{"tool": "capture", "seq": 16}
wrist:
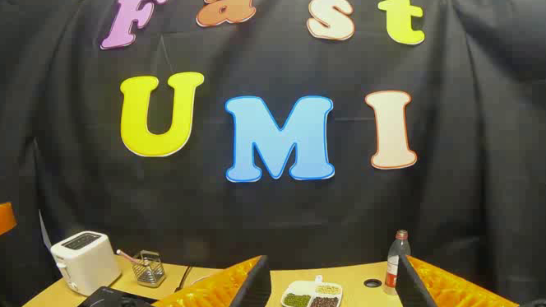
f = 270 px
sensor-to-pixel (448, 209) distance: 30.7 inches
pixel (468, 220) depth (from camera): 29.1 inches
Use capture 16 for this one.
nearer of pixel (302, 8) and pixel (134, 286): pixel (134, 286)
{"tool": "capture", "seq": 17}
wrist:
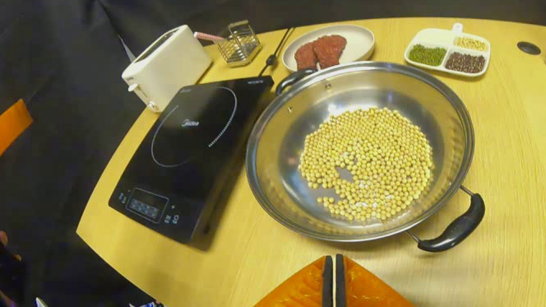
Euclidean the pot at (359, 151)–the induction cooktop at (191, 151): 10.5 inches
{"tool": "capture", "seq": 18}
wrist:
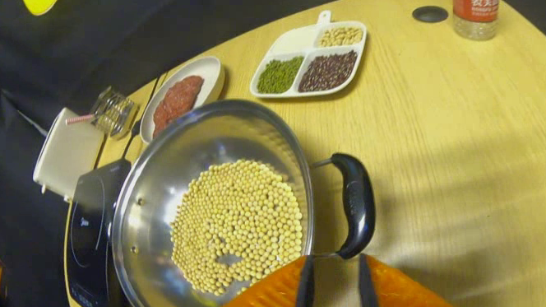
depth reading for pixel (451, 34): 10.1 inches
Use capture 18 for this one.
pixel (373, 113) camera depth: 10.2 inches
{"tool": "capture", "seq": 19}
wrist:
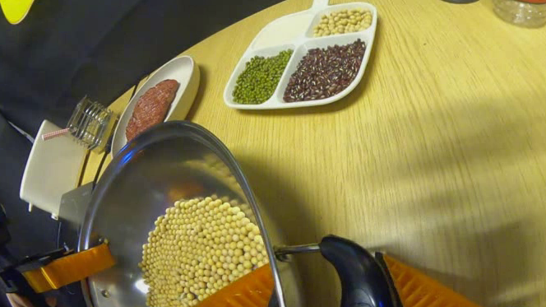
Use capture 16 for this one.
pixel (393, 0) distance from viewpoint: 33.8 inches
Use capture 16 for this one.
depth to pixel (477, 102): 30.0 inches
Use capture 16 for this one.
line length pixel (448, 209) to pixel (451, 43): 30.6 inches
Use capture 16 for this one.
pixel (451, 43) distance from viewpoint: 32.2 inches
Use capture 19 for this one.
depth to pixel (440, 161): 5.5 inches
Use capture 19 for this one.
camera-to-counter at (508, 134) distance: 4.6 inches
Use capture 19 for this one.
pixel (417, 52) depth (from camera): 7.3 inches
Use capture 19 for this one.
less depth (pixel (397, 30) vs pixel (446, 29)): pixel (446, 29)
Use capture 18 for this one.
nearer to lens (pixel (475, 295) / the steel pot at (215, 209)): pixel (475, 295)
